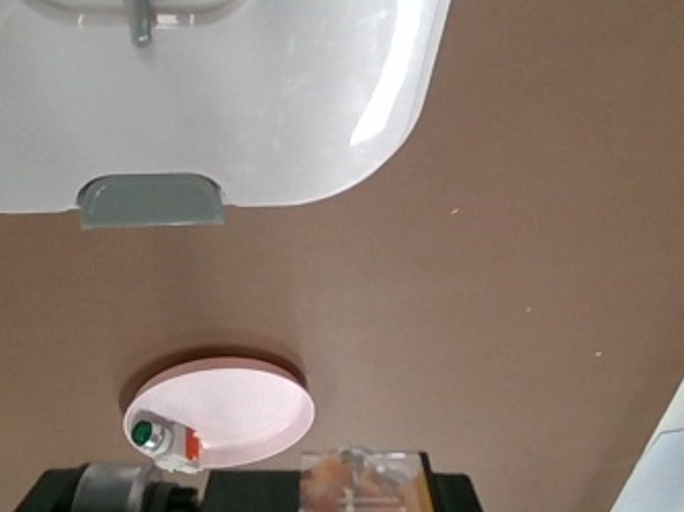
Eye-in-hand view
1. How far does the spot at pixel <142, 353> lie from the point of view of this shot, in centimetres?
approximately 70.2 centimetres
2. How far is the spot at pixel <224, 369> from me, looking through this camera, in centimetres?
approximately 72.2 centimetres
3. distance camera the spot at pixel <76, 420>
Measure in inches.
approximately 30.3 inches
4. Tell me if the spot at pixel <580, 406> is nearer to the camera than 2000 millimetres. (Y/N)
Y
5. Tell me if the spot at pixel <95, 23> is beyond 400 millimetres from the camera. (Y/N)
N
